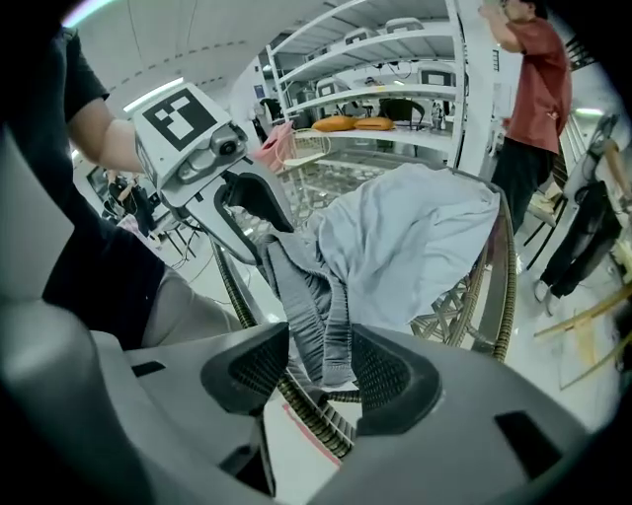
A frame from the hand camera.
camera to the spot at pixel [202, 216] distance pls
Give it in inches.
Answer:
Its depth is about 4 inches.
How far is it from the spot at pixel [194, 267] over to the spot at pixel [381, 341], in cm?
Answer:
Estimated: 177 centimetres.
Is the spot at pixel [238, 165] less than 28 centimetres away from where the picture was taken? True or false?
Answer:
True
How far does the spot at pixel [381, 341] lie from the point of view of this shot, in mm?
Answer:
It's about 71 millimetres away.
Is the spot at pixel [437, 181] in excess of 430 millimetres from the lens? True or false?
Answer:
False
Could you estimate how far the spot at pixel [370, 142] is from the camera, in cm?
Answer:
The spot at pixel [370, 142] sits about 195 centimetres away.
